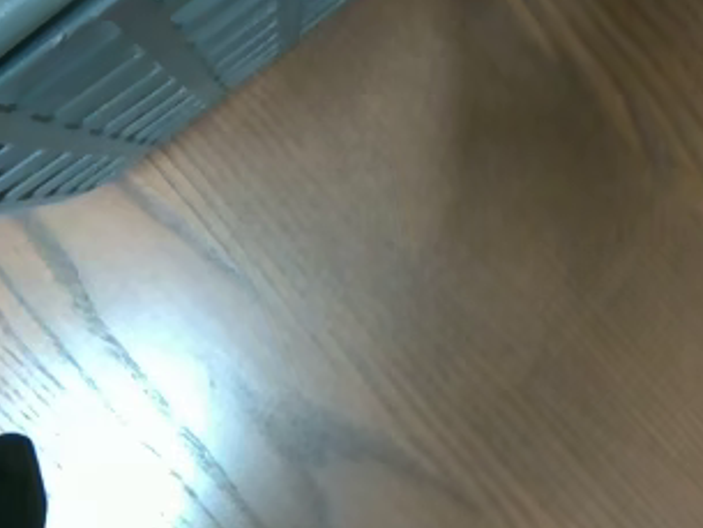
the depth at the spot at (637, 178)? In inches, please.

14.2 inches from the camera.

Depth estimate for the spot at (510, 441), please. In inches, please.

14.3 inches from the camera.

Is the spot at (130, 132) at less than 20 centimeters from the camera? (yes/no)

no

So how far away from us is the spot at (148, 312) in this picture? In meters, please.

0.357 meters, roughly.

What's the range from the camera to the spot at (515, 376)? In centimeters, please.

Roughly 36.3 centimeters.

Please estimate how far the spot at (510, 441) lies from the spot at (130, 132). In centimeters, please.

That's roughly 22.9 centimeters.

